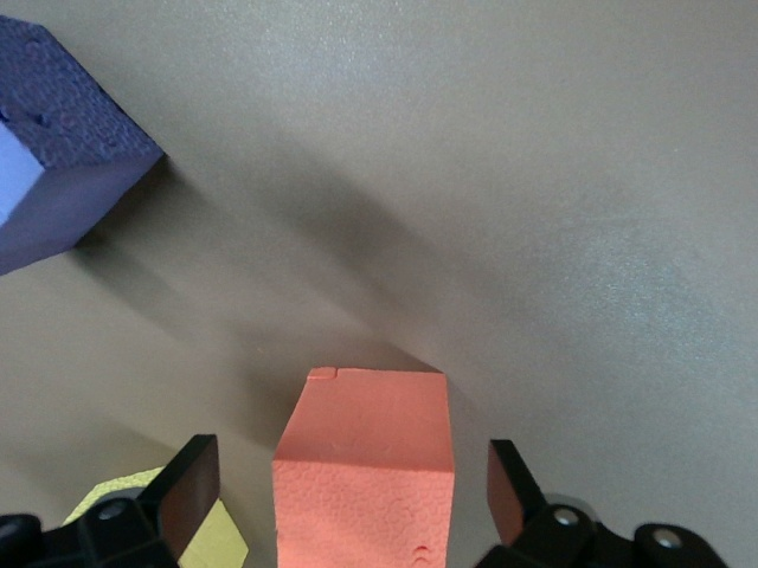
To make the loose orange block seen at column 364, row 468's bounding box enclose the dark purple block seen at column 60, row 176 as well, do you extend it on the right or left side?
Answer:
left
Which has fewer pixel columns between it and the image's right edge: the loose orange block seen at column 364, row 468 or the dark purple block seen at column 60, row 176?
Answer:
the loose orange block
